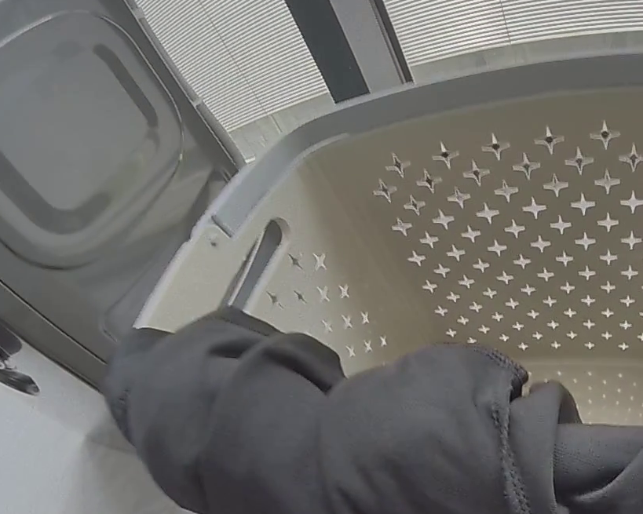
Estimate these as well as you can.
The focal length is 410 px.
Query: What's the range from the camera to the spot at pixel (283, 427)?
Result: Around 0.136 m
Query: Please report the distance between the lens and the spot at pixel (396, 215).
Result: Around 0.369 m
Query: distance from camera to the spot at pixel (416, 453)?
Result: Around 0.112 m
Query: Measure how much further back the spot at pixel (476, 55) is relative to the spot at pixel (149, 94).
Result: Around 0.122 m
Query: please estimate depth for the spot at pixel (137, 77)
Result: Around 0.536 m
